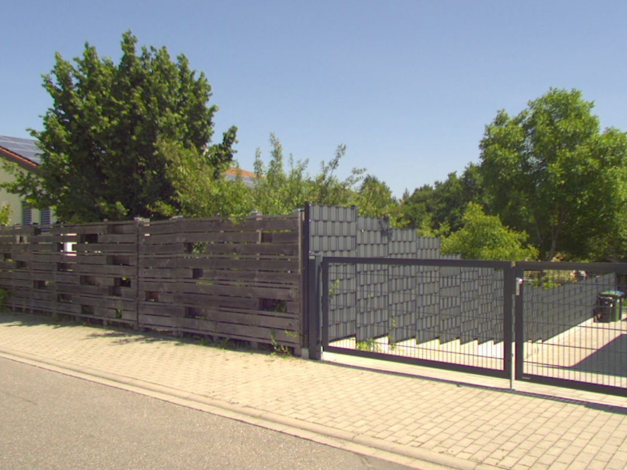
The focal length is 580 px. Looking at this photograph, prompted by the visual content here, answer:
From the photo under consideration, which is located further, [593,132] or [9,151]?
[593,132]

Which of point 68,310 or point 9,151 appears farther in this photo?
point 9,151

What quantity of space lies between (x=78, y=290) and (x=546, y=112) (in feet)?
99.7

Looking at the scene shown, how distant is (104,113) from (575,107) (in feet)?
96.1

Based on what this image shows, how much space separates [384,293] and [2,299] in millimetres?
8696

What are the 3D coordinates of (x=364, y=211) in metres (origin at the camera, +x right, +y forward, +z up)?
(0.78, 9.16, 0.36)

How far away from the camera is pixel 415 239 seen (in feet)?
33.2

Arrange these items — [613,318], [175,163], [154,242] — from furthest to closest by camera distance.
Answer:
[613,318] > [154,242] > [175,163]

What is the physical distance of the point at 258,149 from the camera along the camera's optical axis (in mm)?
9709

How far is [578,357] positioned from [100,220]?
1272 cm

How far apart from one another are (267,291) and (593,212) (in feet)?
96.3

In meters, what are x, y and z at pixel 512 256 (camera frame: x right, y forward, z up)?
(8.59, 25.54, -0.91)

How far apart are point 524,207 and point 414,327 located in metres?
25.2

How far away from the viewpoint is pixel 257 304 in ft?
26.3

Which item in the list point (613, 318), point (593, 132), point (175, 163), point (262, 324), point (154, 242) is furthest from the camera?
point (593, 132)

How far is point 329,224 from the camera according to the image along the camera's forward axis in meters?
7.91

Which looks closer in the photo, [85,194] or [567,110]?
[85,194]

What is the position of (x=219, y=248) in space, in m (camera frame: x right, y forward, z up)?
(-1.39, 8.54, -0.20)

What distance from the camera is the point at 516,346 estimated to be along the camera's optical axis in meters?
14.6

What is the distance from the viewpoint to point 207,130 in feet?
35.0

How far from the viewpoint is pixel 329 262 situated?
24.2 ft

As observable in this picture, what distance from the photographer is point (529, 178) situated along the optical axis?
3381 centimetres

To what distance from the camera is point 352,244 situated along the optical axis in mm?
8429
